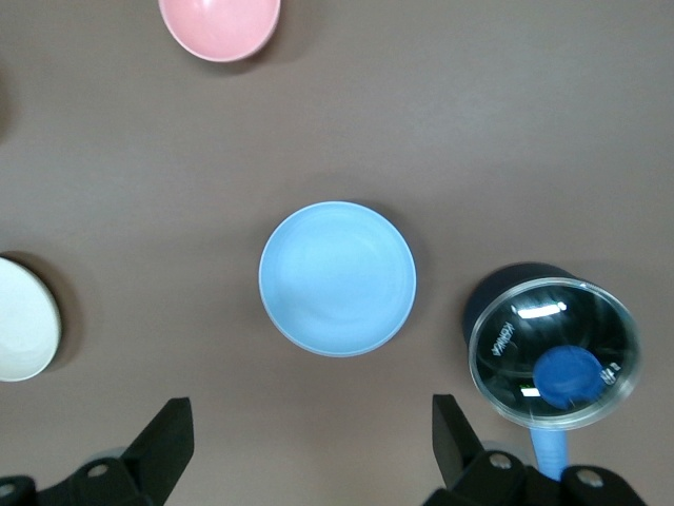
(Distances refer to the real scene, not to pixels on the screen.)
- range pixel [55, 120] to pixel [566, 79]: 25.5 inches
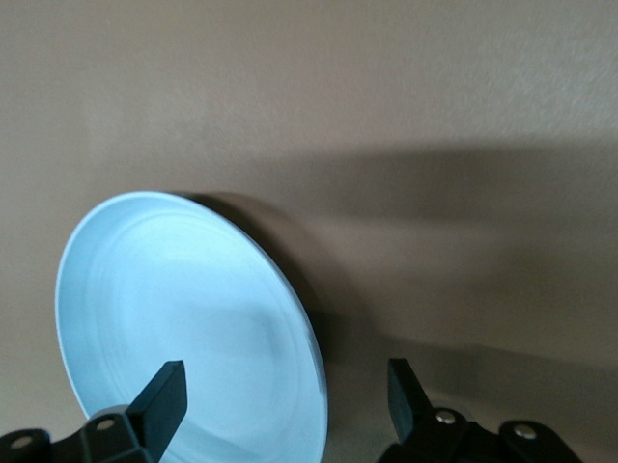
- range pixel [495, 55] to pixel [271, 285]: 5.4 inches
